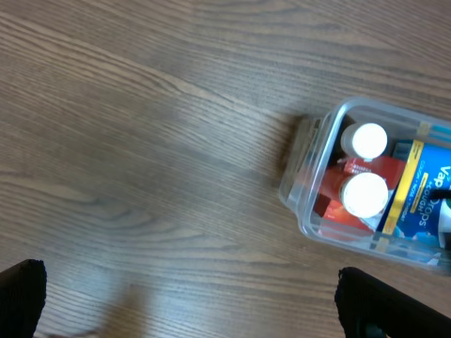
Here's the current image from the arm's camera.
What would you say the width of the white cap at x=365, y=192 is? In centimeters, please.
3.7 cm
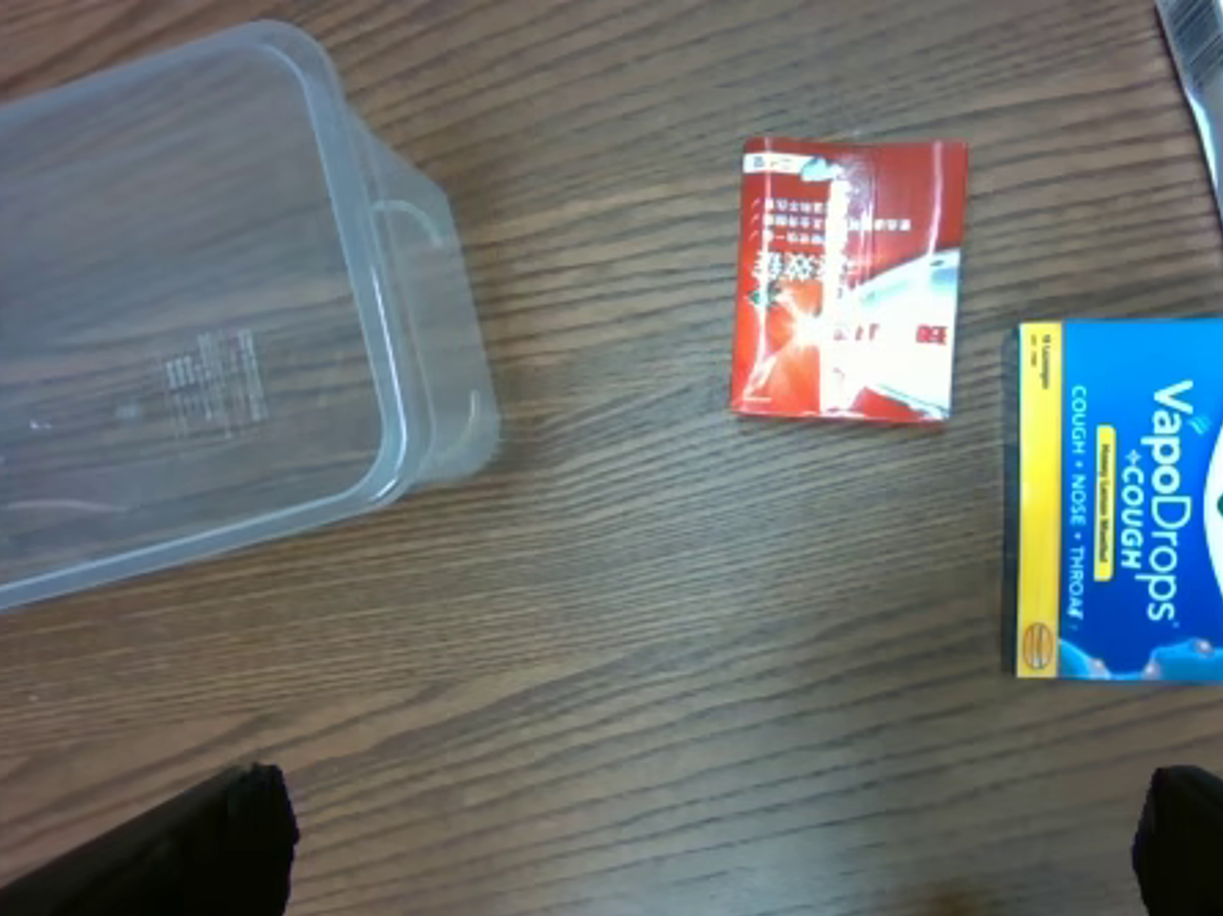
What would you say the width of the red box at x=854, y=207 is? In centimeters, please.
6.7 cm
